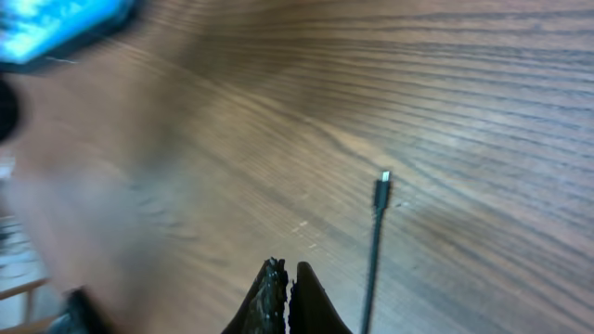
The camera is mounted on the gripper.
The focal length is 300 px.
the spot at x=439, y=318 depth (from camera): 0.198 metres
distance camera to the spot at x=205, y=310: 0.315 metres
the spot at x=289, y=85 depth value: 0.268 metres
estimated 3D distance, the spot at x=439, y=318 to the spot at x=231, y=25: 0.314 metres
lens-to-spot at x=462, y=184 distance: 0.194 metres
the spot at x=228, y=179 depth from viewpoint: 0.303 metres
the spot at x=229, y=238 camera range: 0.299 metres
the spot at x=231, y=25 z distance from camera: 0.309 metres
